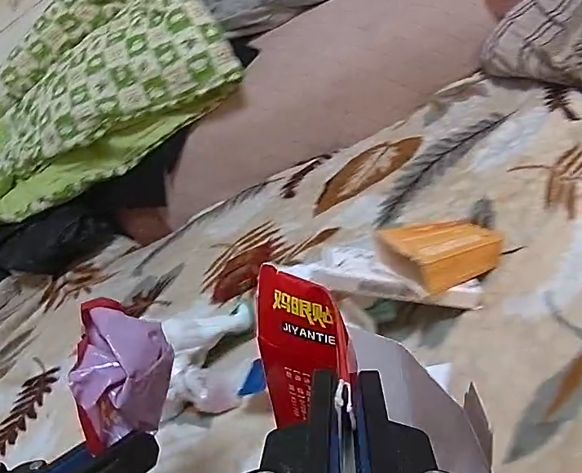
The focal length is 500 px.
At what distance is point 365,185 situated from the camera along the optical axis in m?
0.58

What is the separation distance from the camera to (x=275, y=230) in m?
0.58

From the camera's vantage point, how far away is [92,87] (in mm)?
734

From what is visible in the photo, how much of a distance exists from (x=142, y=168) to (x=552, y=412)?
696mm

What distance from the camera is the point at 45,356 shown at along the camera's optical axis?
574 mm

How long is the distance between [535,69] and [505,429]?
506mm

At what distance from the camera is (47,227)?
2.403 ft

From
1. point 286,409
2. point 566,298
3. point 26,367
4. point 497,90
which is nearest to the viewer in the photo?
point 286,409

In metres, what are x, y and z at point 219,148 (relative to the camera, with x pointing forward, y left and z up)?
(0.764, 0.111, 0.136)

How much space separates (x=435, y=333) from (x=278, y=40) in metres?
0.60

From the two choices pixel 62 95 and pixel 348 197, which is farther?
pixel 62 95

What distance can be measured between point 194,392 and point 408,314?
0.17m

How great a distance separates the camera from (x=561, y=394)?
23.6cm

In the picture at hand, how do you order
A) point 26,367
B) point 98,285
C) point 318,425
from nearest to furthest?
point 318,425 → point 26,367 → point 98,285

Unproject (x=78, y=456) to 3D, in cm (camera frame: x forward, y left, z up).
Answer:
(18.9, 9.4, -9.4)

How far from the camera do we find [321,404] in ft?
0.35

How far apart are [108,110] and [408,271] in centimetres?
58.4

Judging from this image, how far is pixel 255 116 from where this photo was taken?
0.75 m

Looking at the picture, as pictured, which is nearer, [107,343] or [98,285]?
[107,343]

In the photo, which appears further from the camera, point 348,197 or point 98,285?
point 98,285

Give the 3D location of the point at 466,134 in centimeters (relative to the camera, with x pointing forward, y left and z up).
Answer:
(55.4, -20.4, 12.0)

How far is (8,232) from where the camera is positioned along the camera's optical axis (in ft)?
2.42

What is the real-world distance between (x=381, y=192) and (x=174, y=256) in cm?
29.5
